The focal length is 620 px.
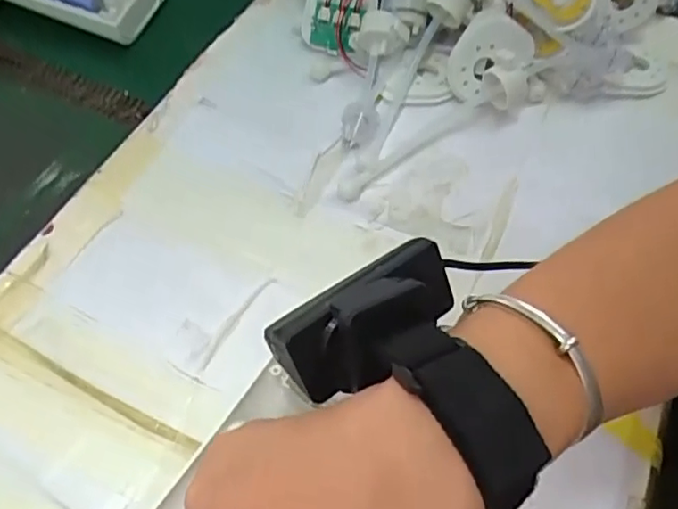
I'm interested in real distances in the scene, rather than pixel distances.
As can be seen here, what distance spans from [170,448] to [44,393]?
0.227ft

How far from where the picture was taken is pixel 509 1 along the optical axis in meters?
0.40

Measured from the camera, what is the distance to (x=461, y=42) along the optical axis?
399mm

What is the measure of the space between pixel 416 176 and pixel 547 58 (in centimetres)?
12.7

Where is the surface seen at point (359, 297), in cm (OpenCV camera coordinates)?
(0.7, 1.5, 21.5)

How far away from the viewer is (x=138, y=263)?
340 mm

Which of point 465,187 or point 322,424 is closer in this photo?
point 322,424

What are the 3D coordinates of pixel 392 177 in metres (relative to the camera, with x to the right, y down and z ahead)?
(0.033, -0.047, 0.380)

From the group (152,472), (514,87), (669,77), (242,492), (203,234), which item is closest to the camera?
(242,492)

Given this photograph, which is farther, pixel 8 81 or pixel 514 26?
pixel 8 81

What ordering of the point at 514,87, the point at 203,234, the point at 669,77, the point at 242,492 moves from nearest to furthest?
the point at 242,492, the point at 203,234, the point at 514,87, the point at 669,77

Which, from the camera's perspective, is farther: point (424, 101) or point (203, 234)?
point (424, 101)

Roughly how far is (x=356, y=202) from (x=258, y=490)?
216 mm

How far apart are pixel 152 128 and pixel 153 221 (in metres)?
0.07

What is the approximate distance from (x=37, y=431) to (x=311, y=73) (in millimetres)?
273

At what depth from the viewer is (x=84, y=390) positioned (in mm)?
304

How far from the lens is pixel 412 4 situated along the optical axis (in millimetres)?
408

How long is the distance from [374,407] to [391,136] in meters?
0.24

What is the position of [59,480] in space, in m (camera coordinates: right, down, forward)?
(-0.124, 0.100, 0.279)

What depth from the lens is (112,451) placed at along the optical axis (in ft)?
0.95

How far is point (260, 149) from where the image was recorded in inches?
15.25

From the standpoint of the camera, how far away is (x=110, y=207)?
0.36 metres

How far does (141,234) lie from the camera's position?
0.35 metres
